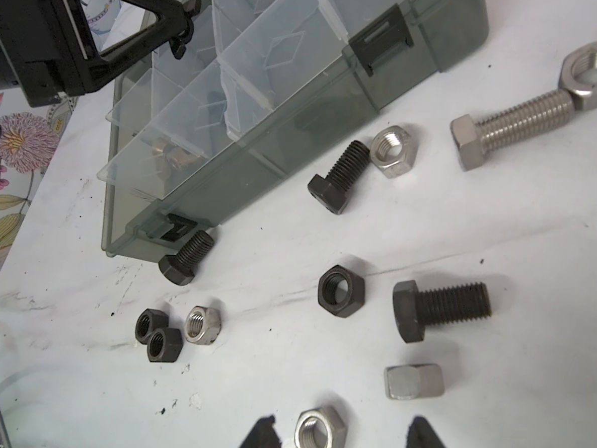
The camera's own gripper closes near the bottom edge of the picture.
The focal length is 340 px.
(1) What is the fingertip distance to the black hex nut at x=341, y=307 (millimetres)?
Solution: 85 mm
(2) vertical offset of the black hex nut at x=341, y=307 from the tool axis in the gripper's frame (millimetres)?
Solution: down: 21 mm
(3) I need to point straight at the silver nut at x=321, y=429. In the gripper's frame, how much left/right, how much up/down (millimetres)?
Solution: left: 7 mm, down: 75 mm
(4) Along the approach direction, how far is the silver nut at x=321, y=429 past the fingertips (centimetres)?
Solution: 5.5 cm
